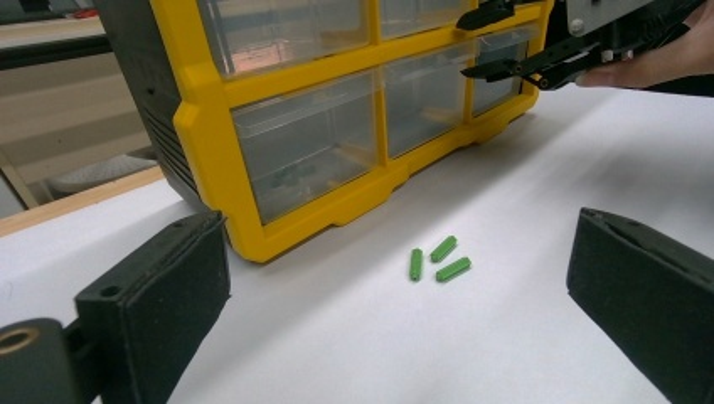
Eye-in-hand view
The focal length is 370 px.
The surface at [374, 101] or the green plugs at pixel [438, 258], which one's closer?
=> the green plugs at pixel [438, 258]
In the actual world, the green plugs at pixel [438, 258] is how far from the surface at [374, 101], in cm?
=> around 12.5 cm
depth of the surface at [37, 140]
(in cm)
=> around 105.6 cm
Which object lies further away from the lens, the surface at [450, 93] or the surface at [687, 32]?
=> the surface at [450, 93]
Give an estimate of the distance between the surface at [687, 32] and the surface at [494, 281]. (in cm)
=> around 18.7 cm
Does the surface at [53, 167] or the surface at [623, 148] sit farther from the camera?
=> the surface at [53, 167]
